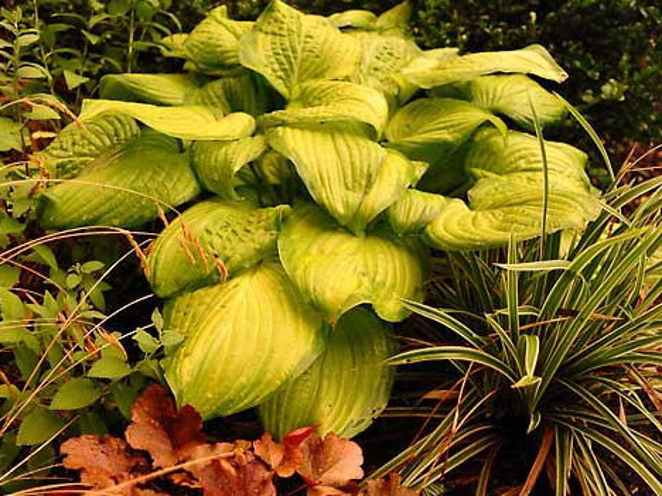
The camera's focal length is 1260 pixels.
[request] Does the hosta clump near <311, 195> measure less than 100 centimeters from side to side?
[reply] yep
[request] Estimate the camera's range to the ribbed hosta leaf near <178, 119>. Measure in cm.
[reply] 160.9 centimeters
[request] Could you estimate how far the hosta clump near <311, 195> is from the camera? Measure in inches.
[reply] 61.3 inches
